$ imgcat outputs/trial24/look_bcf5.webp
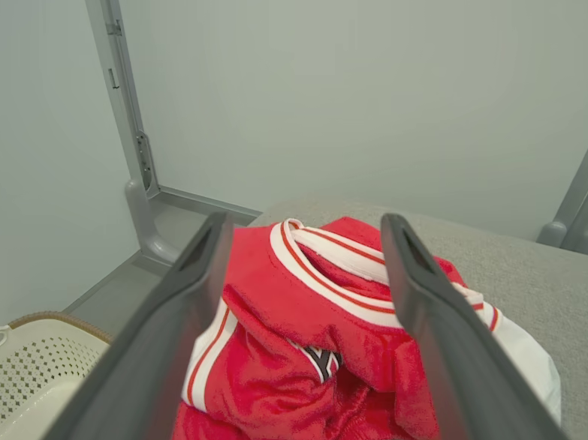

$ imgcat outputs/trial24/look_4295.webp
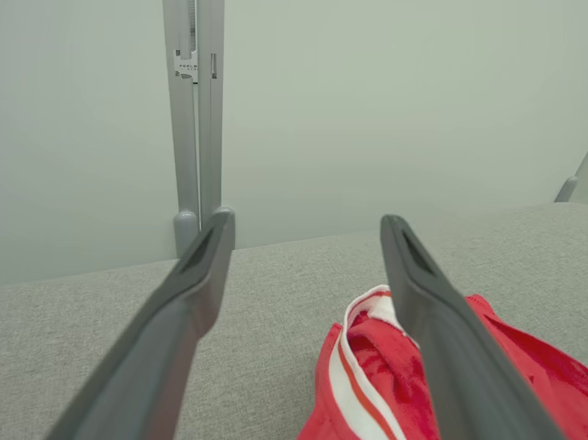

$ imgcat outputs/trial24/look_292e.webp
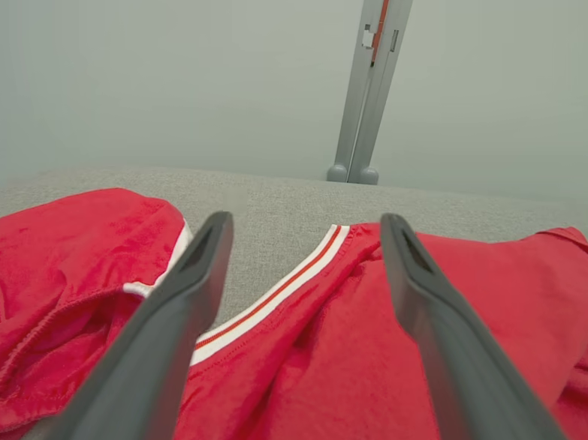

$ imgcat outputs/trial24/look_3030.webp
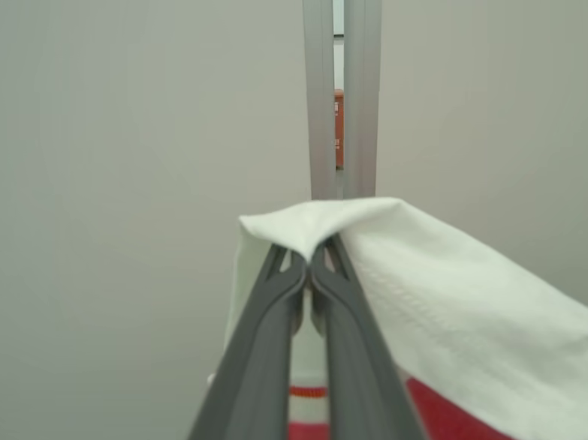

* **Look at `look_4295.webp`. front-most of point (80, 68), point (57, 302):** point (57, 302)
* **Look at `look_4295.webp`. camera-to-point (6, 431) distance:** 0.21 m
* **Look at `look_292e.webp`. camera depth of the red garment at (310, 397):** 0.18 m
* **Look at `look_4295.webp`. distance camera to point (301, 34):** 0.53 m
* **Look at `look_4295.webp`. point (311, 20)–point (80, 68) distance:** 0.33 m
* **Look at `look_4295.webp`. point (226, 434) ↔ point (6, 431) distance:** 0.12 m
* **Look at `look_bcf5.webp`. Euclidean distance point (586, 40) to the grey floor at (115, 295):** 0.97 m
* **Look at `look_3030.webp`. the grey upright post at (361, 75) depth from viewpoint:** 0.38 m
